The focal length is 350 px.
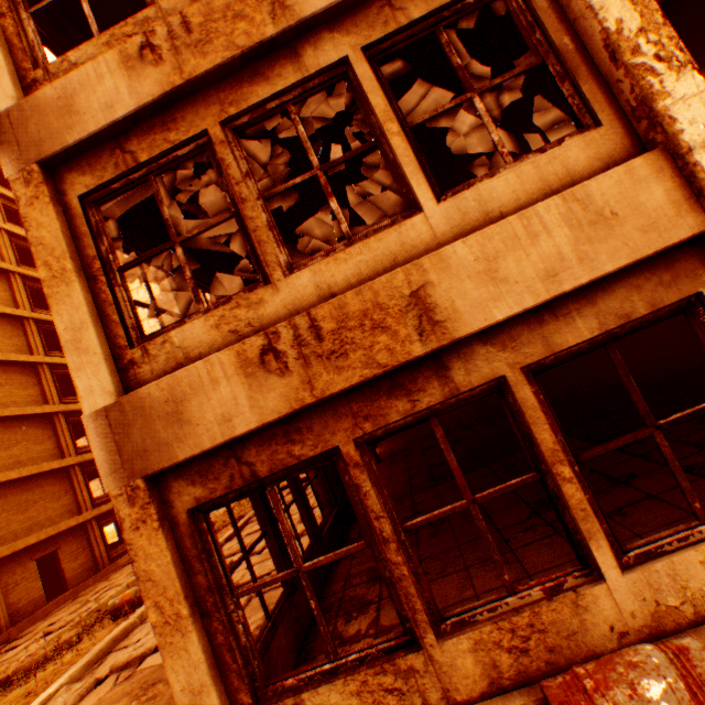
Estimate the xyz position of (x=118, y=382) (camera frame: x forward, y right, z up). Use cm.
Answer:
(301, -200, -26)

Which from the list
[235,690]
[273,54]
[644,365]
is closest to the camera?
[235,690]

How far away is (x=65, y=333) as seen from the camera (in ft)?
9.94

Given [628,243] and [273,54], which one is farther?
[273,54]

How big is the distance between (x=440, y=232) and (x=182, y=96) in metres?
2.63

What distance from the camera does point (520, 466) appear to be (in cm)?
642

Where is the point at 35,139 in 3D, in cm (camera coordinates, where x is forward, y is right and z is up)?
(324, -291, 196)

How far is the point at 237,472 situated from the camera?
286cm

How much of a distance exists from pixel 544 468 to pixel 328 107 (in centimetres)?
454

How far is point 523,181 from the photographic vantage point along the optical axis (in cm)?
277

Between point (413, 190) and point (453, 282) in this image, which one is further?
point (413, 190)

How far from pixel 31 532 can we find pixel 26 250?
17610 mm

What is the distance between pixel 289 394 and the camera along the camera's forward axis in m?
2.73

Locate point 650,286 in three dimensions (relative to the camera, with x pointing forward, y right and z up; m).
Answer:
(2.58, 2.18, 0.48)

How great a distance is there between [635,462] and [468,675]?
153 inches

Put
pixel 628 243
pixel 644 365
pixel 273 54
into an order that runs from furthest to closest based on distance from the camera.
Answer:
pixel 644 365
pixel 273 54
pixel 628 243

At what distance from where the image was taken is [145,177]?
10.8 feet

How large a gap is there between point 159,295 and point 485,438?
219 feet

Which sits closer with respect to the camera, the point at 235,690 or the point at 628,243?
the point at 628,243

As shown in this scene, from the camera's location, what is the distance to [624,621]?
2.42 m

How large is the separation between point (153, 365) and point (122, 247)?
1908 millimetres

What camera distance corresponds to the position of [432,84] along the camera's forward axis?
463 cm

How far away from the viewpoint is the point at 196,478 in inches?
114
